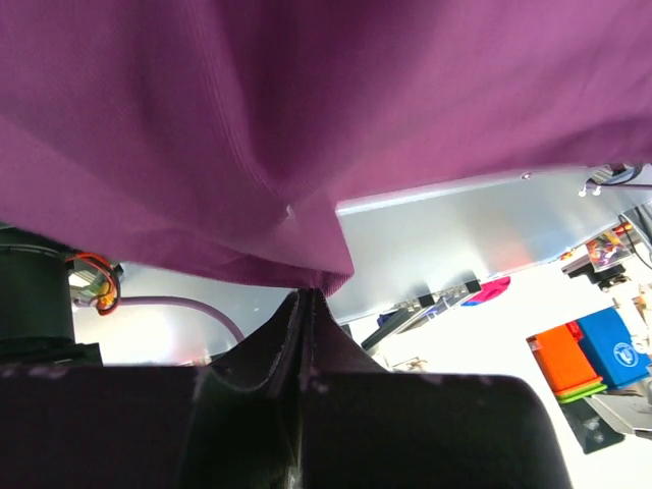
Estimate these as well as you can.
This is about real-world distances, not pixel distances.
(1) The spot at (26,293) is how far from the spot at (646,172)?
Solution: 679 millimetres.
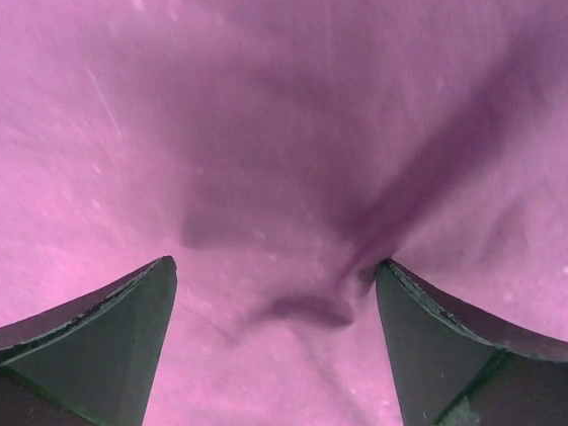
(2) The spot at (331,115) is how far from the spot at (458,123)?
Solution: 37 millimetres.
